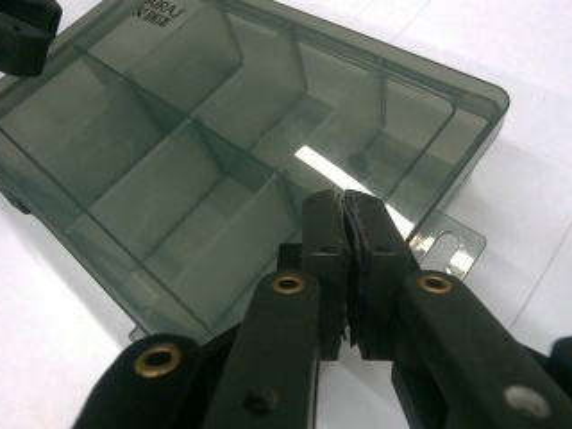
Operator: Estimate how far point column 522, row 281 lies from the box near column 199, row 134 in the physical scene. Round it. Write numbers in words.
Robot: fourteen centimetres
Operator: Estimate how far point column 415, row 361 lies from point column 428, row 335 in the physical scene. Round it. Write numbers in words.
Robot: one centimetre
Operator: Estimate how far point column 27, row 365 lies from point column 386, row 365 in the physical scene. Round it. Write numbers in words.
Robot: fifteen centimetres
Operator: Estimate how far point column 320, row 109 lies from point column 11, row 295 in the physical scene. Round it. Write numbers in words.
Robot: seventeen centimetres
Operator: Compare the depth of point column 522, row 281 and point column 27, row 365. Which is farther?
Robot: point column 27, row 365
